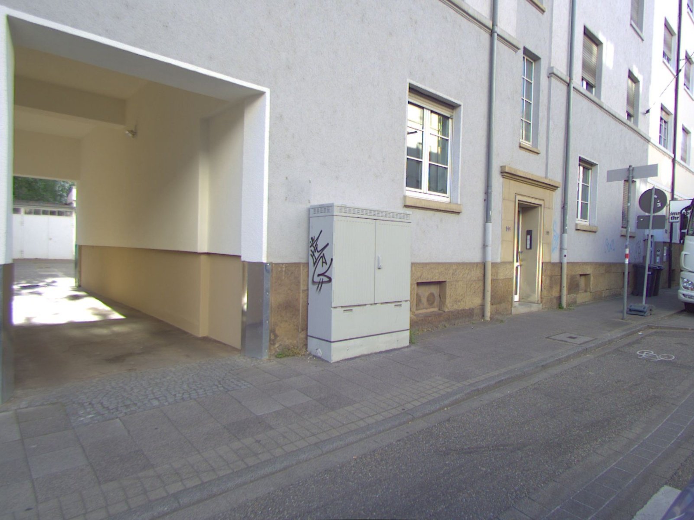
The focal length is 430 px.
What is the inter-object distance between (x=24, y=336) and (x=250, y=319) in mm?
3351

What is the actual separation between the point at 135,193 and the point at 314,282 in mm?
5189

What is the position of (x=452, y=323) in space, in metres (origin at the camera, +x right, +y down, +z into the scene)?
(1.87, 1.09, 7.53)

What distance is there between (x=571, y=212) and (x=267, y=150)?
8.80 meters

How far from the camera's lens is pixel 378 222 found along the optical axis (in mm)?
5599

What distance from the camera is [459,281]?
7656 millimetres

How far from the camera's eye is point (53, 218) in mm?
25162

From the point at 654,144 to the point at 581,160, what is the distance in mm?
6966

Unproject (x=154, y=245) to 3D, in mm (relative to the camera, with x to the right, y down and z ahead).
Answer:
(-3403, -254, 7826)

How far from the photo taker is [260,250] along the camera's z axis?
522cm

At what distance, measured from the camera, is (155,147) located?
775 centimetres

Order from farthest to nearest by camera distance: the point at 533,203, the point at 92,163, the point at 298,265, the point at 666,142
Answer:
1. the point at 666,142
2. the point at 92,163
3. the point at 533,203
4. the point at 298,265

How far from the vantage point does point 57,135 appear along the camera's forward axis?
12475 millimetres

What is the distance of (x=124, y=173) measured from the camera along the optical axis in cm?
926

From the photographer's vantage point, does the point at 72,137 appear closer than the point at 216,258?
No

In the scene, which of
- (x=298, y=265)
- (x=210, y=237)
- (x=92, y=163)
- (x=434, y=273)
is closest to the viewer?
(x=298, y=265)

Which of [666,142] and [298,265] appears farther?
[666,142]

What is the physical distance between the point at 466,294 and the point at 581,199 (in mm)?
6264

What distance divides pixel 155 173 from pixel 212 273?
2.54 meters

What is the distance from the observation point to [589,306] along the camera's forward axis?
10.6 meters

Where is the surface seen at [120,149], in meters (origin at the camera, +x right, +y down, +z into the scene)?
(-4.86, -2.29, 9.51)

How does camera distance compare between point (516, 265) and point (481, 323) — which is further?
point (516, 265)

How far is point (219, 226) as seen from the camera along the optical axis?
239 inches
